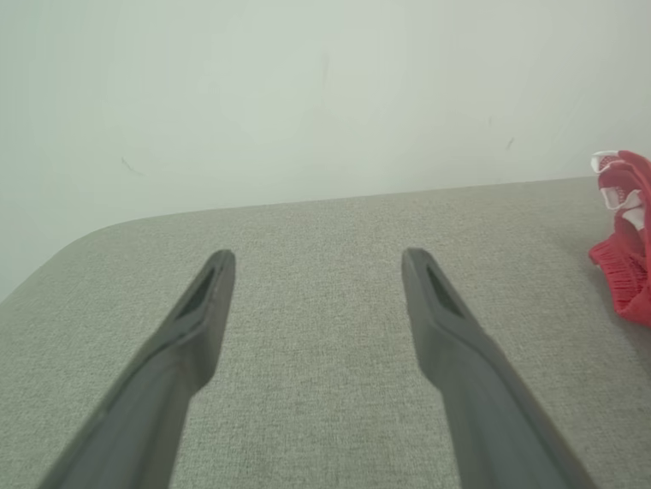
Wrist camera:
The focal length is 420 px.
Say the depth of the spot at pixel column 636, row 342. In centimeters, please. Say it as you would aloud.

twenty-six centimetres

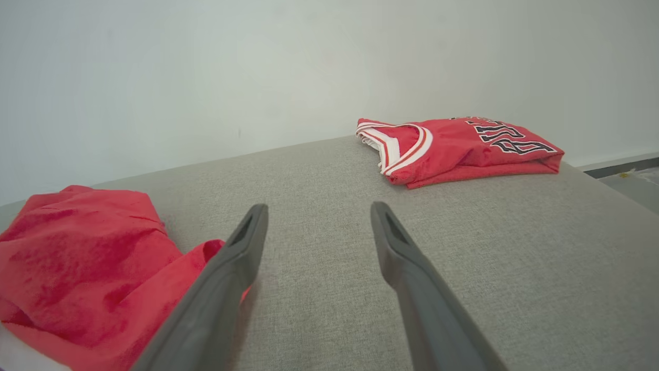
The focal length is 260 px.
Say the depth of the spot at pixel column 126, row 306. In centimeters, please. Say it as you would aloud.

nineteen centimetres

